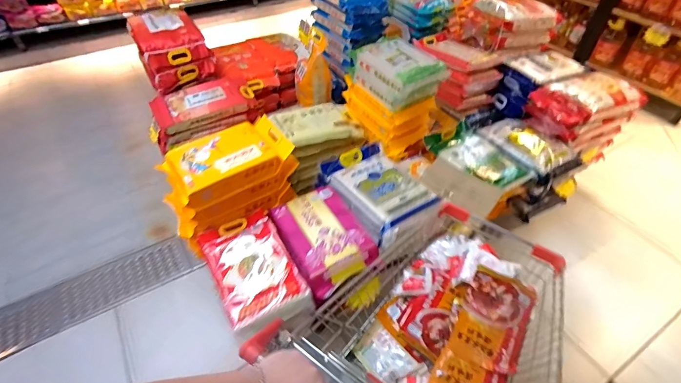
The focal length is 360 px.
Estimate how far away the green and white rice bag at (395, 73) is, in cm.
152.3
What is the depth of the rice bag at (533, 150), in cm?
165.7
